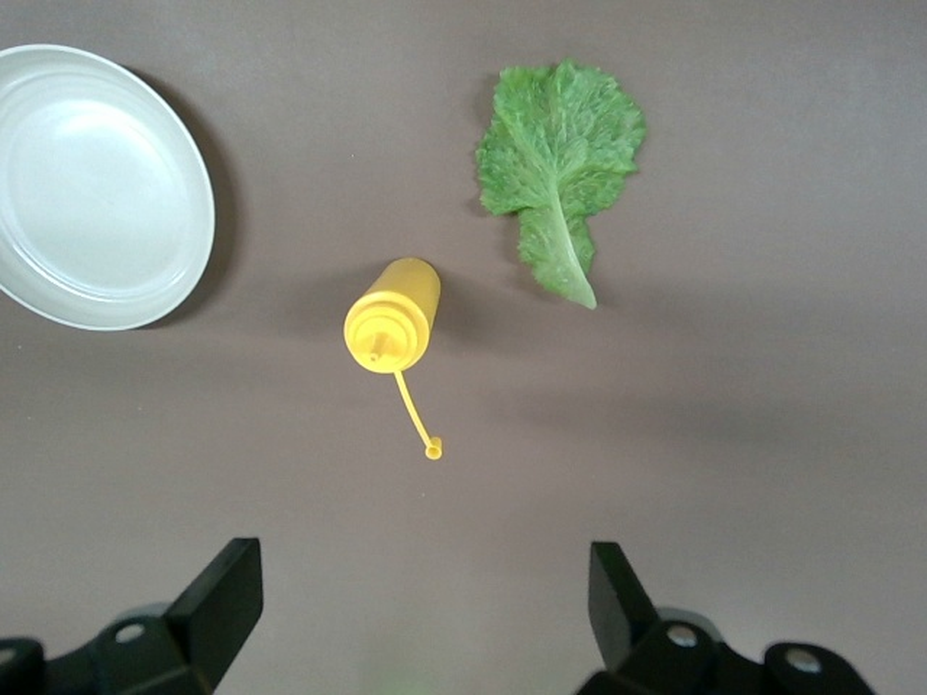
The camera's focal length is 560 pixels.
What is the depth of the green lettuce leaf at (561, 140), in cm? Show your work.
Real span: about 14.0 cm
Edge pixels: (525, 262), (583, 66)
Span in pixels = sqrt((583 - 525)^2 + (262 - 66)^2) = 204 px
Depth = focal length * real span / span in pixels = 560 * 14.0 / 204 = 38.4 cm
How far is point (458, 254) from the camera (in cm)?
43.7
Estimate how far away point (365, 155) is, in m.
0.415
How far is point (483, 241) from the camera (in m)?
0.434
